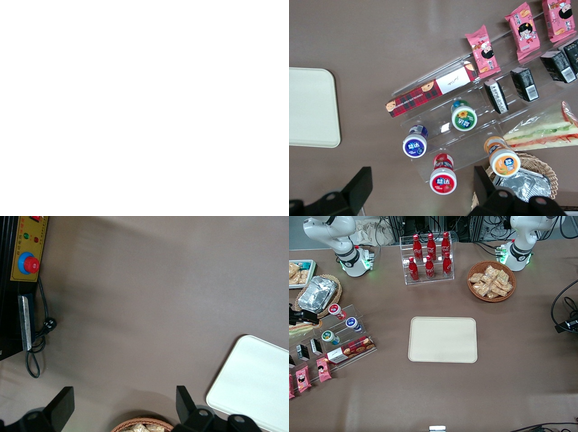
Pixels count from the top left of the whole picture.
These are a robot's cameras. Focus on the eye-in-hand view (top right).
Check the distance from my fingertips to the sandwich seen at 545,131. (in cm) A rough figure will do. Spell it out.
Twenty-seven centimetres
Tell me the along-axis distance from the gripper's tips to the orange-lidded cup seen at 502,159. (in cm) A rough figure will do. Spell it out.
Seventeen centimetres
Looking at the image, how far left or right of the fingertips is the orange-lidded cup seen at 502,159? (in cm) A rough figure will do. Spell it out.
Right: fourteen centimetres
